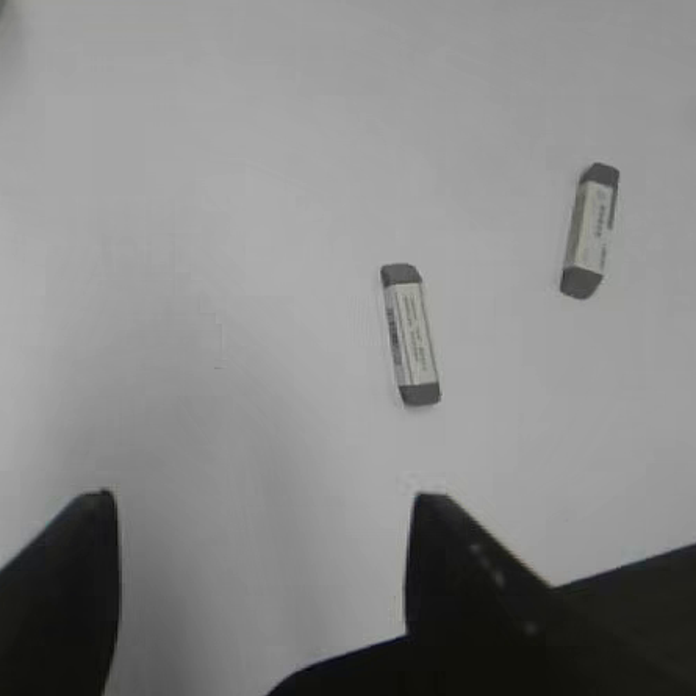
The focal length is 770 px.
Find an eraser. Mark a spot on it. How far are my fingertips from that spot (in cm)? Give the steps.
Where the fingertips would meet: pixel (263, 570), depth: about 12.0 cm
Eraser: pixel (410, 338), depth: about 33.9 cm
Ahead = object depth - fingertip depth = 33.9 - 12.0 = 21.9 cm
Right of the fingertips: about 7.0 cm
Down from the fingertips: about -3.7 cm
Straight-line distance = sqrt(ahead^2 + right^2 + down^2) = sqrt(21.9^2 + 7.0^2 + (-3.7)^2) = 23.3 cm
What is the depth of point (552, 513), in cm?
35.1
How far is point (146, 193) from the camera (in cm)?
33.1
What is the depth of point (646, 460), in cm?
36.5
